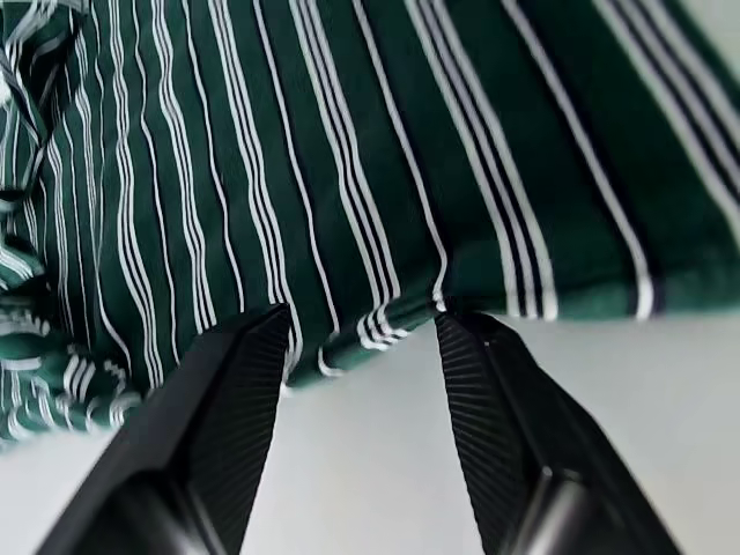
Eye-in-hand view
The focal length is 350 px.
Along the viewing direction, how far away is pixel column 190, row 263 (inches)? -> Maybe 6 in.
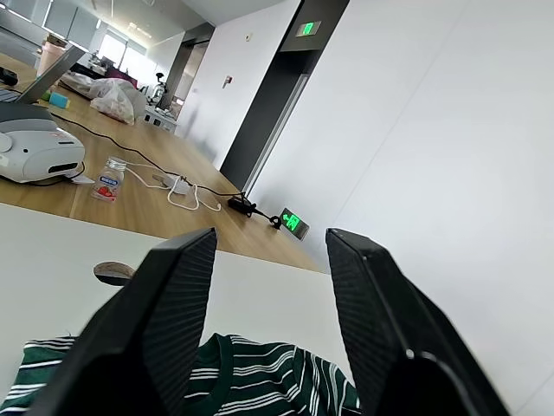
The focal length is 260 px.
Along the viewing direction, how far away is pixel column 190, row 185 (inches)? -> Maybe 33 in.
